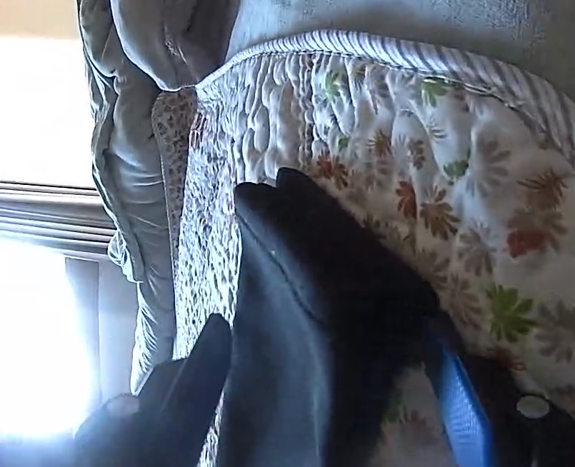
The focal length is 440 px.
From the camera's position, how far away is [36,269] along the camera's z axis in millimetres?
2201

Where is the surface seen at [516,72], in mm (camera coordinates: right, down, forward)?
(51, -37, 85)

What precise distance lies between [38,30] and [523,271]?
7.975ft

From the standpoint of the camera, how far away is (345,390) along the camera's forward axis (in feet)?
0.41

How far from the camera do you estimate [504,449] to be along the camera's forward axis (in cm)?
6.5

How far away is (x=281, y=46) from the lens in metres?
0.22

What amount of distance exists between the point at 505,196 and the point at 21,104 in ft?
7.73

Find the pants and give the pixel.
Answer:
[313, 319]

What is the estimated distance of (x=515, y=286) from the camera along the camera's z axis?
0.09 m

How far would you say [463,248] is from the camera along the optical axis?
0.10m

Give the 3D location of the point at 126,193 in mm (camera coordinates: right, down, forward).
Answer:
(-332, -78, 855)

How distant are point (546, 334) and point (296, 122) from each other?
151mm

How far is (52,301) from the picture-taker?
7.444 feet

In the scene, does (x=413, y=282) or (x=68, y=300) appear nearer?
(x=413, y=282)

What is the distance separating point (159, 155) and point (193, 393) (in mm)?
708

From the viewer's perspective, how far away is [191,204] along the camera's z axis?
0.65 metres

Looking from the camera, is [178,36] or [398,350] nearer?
[398,350]

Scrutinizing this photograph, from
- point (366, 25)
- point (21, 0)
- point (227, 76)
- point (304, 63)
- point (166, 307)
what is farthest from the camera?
point (21, 0)
